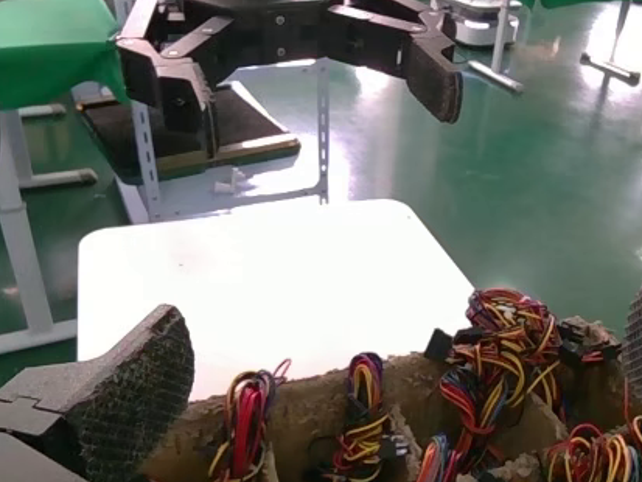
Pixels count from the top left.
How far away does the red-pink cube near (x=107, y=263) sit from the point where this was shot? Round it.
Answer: not in view
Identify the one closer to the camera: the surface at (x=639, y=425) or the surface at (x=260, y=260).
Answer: the surface at (x=639, y=425)
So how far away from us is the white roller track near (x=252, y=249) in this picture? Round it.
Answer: no white roller track in view
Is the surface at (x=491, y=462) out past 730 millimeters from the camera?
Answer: no
